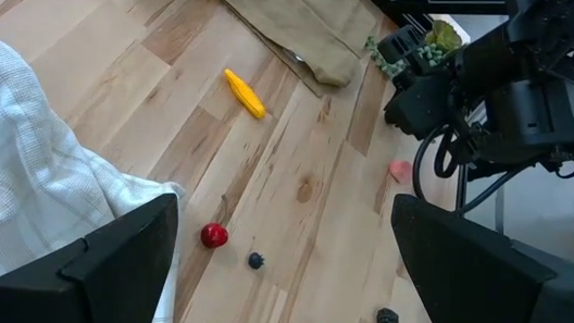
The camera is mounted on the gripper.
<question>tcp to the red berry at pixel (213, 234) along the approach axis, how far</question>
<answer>17.0 centimetres in the pointing direction.</answer>
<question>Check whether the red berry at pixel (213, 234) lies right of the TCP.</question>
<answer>No</answer>
